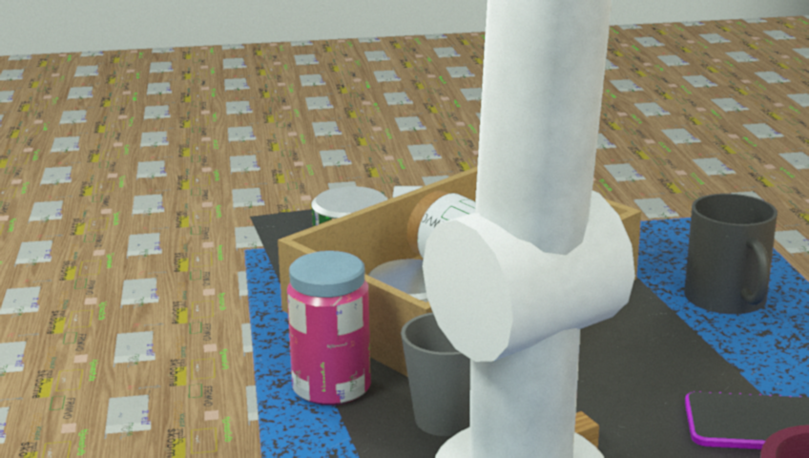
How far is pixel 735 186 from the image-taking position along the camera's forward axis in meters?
3.986

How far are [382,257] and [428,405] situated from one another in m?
0.305

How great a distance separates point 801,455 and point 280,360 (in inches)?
17.89

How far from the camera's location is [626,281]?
0.825m

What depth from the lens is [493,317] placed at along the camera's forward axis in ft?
2.594

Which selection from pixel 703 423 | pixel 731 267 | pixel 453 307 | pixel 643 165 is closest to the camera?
pixel 453 307

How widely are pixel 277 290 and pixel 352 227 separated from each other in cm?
10.1

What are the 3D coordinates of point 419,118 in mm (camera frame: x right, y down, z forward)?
(56, -414, 4642)

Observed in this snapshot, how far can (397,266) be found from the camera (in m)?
1.200

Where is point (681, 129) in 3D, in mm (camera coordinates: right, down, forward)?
(1010, -363, 4502)

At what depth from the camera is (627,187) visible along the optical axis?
398.8 centimetres

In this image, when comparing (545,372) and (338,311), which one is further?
(338,311)

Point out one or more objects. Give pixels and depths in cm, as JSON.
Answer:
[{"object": "mug", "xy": [730, 253], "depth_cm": 115.9}]

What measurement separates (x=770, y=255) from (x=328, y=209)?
46.3 centimetres

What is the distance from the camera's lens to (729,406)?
101.7 cm

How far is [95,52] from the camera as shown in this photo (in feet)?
18.138

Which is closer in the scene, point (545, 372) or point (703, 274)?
point (545, 372)

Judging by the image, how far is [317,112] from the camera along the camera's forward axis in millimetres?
4727
